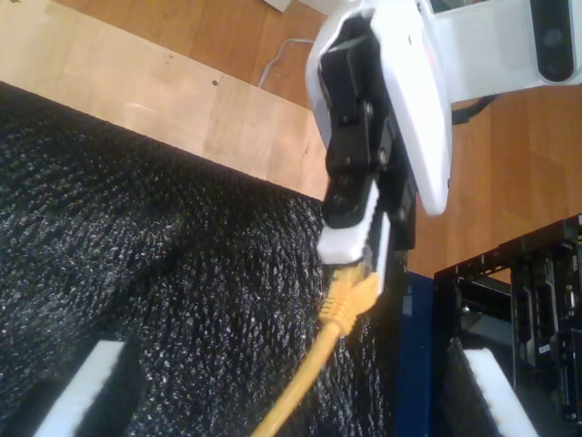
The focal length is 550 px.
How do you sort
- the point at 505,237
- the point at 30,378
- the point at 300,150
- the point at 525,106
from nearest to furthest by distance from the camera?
the point at 30,378 → the point at 300,150 → the point at 505,237 → the point at 525,106

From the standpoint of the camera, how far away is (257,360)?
21.20 inches

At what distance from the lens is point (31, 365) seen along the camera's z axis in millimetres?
448

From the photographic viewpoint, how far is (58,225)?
1.605 ft

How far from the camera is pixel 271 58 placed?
6.185ft

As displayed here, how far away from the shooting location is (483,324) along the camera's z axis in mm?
735

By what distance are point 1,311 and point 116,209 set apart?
5.05 inches

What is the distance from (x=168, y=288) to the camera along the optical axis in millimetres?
518

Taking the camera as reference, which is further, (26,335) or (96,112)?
(96,112)

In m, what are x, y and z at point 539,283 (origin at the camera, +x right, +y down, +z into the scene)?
(0.245, 0.068, 0.566)

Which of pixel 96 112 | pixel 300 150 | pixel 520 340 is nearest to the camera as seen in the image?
pixel 520 340

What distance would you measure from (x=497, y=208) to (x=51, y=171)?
1764 millimetres

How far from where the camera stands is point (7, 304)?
0.454 m

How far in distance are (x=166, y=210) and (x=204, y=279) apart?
76 millimetres

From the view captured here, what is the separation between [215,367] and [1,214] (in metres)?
0.229

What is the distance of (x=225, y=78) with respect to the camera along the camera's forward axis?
75.4cm

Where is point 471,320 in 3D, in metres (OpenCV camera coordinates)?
(0.224, 0.133, 0.717)

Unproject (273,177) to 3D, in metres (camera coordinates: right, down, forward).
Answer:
(-0.032, -0.051, 0.728)

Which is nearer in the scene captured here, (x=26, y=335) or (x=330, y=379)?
(x=26, y=335)

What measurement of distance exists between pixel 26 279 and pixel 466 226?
1.637 m

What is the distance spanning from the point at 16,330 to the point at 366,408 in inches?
13.50

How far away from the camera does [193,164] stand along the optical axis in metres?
0.568
